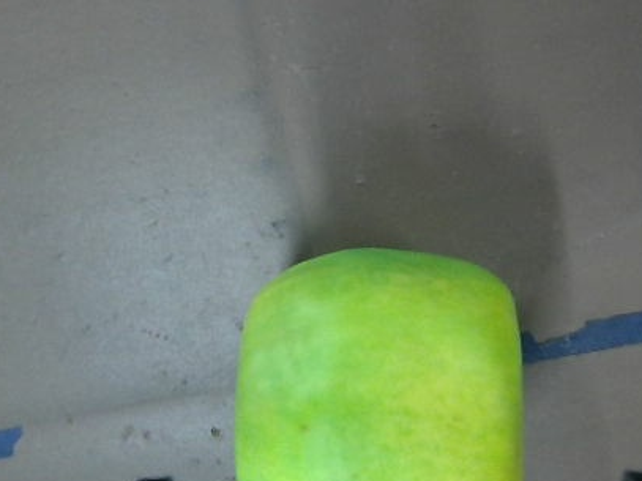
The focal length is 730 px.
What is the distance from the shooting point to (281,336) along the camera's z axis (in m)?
0.170

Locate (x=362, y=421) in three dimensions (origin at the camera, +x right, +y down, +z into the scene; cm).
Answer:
(0.9, 4.0, 16.1)

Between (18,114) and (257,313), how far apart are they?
0.097m

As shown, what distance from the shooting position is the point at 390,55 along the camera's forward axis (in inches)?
7.84

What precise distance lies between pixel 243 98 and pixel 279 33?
0.068 feet

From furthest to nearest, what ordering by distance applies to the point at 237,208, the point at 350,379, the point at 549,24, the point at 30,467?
the point at 30,467 > the point at 237,208 > the point at 549,24 > the point at 350,379

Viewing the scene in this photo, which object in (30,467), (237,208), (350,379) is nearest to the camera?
(350,379)

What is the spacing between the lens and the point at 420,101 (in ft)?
0.662

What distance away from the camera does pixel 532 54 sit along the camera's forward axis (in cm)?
19.6

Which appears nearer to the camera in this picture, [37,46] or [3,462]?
[37,46]

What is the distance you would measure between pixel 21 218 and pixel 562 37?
0.165 meters

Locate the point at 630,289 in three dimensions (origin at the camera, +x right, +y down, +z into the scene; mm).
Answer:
(90, 14, 211)

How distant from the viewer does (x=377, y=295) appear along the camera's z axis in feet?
0.549

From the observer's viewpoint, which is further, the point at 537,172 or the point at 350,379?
the point at 537,172

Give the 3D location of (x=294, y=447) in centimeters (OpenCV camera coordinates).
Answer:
(-0.6, 4.6, 16.4)

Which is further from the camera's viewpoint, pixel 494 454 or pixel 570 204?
pixel 570 204

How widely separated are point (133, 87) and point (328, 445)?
11.4 centimetres

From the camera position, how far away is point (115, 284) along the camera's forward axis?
22.5 centimetres

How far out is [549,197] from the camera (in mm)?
206

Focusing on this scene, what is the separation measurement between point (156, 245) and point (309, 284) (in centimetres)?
6.8

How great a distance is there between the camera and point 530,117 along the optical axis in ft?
0.657

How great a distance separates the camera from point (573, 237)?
0.208 m
